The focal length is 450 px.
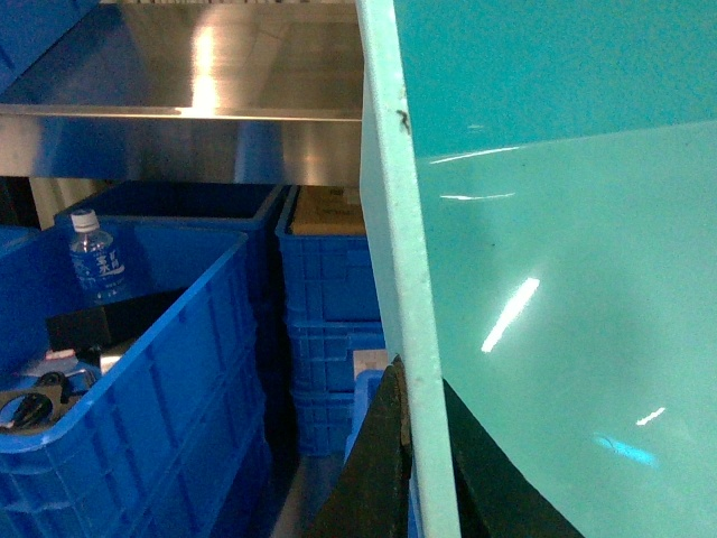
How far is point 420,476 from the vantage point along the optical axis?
7.1 centimetres

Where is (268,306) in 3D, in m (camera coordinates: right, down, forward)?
(-0.167, 0.043, 0.752)

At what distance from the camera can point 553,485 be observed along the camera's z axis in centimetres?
15.4

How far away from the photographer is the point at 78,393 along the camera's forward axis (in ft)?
1.899

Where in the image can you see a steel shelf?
[224, 123]

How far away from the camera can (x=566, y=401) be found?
160mm

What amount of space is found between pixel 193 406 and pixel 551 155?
1.607 ft

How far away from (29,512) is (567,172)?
0.450 meters

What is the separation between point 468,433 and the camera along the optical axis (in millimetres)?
76

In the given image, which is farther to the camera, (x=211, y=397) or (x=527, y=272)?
(x=211, y=397)

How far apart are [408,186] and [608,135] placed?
0.147 metres

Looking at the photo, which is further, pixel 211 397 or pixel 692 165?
pixel 211 397

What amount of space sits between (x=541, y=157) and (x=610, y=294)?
0.187 feet

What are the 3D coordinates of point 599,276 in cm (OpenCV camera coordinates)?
(8.5, -0.2, 16.9)

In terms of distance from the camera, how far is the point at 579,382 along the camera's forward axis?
16.2cm

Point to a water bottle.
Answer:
(94, 256)

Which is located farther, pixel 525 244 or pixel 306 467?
pixel 306 467

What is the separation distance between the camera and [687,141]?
0.577ft

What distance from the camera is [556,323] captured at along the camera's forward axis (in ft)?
0.538
